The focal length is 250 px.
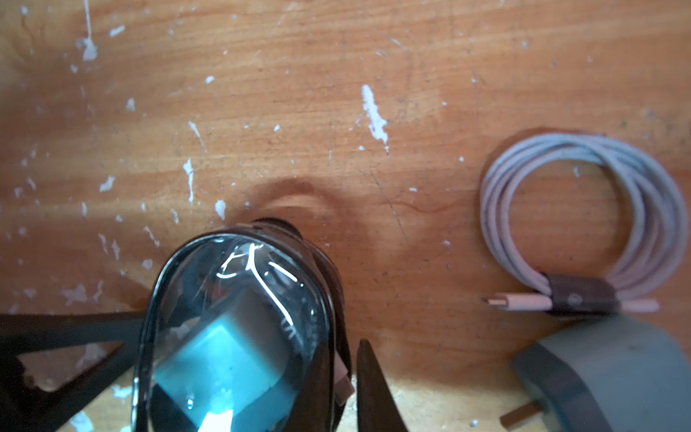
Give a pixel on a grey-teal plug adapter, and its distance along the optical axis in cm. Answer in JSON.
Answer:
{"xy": [618, 375], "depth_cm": 8.4}

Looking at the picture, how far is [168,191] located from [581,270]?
0.204 meters

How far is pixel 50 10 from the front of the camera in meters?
0.154

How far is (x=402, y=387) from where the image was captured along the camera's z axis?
0.390 feet

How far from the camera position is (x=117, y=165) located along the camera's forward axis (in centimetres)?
14.4

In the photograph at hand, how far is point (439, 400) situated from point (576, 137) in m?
0.120

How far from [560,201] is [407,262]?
0.231 feet

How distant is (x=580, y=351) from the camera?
3.65 inches

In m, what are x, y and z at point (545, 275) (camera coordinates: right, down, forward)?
(0.081, 0.023, 0.104)

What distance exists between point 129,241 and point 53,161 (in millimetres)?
71

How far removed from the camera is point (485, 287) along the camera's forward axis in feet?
0.376

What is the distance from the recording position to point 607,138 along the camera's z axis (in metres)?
0.102

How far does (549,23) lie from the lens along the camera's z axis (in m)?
0.112

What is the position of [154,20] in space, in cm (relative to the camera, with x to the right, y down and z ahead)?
(-11.0, -10.5, 14.3)

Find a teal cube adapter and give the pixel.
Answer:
(222, 367)

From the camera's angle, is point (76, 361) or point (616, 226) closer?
point (616, 226)

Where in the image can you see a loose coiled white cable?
[583, 217]

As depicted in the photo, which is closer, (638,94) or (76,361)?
(638,94)

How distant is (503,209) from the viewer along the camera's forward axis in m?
0.107
